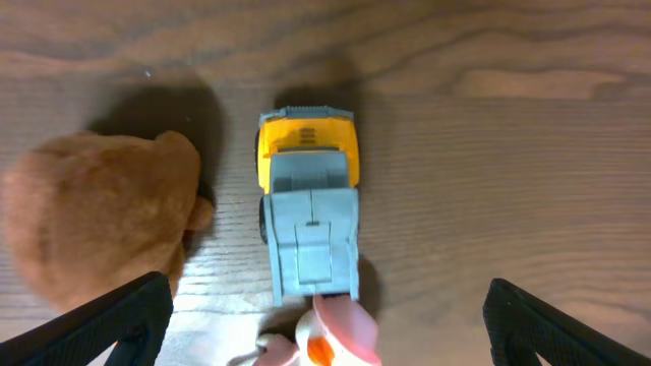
Along where the gripper points, the separation between its tips and the brown plush toy near <97, 224> is 0.053 m.
The arm's lateral step to align the jaws with the brown plush toy near <97, 224> is 0.102 m left.
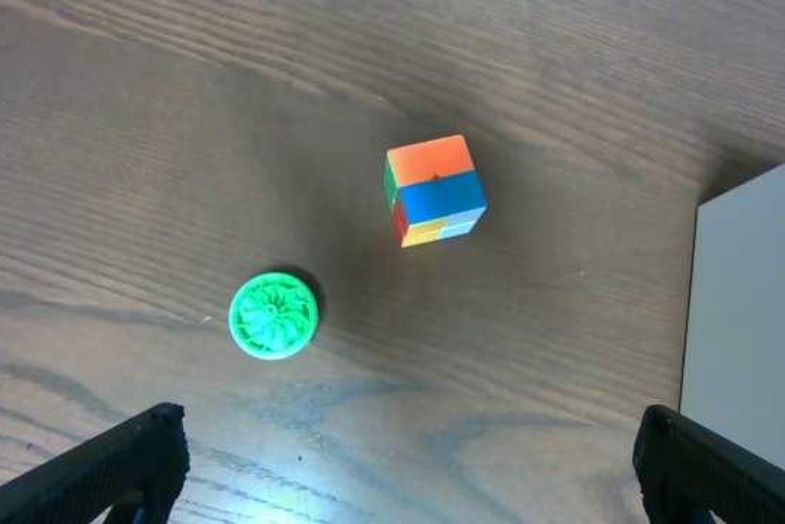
Along where the gripper points, the separation between its tips and the multicoloured cube is 0.199 m.
The arm's lateral step to align the jaws with the multicoloured cube is 0.017 m right.
